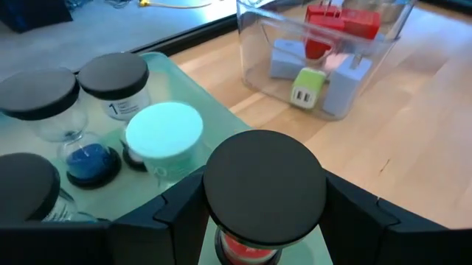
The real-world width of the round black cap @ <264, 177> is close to 4.4 cm.
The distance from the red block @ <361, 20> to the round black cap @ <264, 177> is 34.8 cm.
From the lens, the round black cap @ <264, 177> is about 8.9 cm away.
